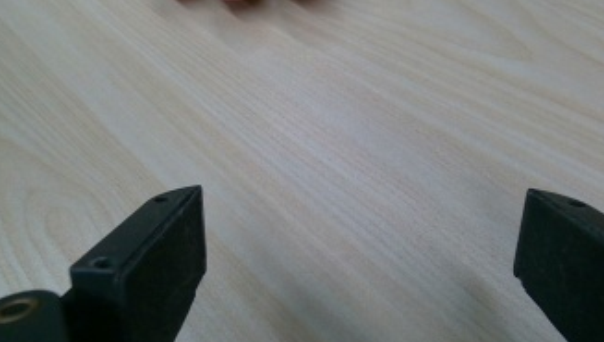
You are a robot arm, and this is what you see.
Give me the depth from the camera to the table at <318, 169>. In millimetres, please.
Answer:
143 millimetres
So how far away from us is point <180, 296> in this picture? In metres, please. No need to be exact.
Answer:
0.08 metres
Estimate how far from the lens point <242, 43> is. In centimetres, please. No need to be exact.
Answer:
18 centimetres
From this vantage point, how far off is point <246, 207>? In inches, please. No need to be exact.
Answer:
5 inches
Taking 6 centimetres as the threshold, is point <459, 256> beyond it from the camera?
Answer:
Yep
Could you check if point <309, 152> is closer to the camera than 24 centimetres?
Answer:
Yep
